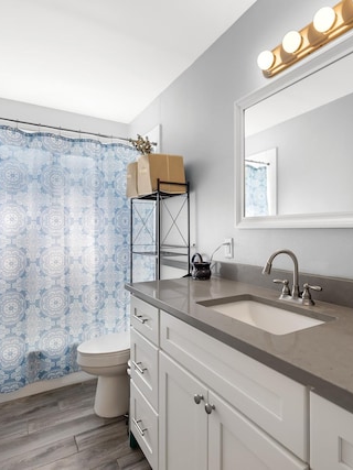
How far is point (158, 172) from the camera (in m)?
2.049
